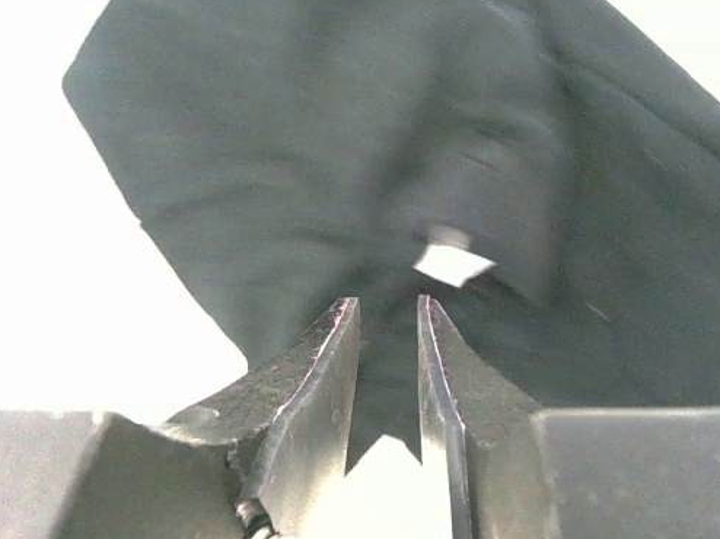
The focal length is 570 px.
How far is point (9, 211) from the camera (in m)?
0.321
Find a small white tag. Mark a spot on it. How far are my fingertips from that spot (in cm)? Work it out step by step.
Where the fingertips would meet: at (387, 312), depth ≈ 14.9 cm
Small white tag: at (455, 262), depth ≈ 19.3 cm
Forward = object depth − fingertip depth = 19.3 − 14.9 = 4.4 cm
Right of the fingertips ≈ 2.1 cm
Down from the fingertips ≈ -1.2 cm
Total distance = √(forward² + right² + down²) = √(4.4² + 2.1² + (-1.2)²) = 5.0 cm
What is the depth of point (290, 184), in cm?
20.4
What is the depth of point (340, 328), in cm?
11.8
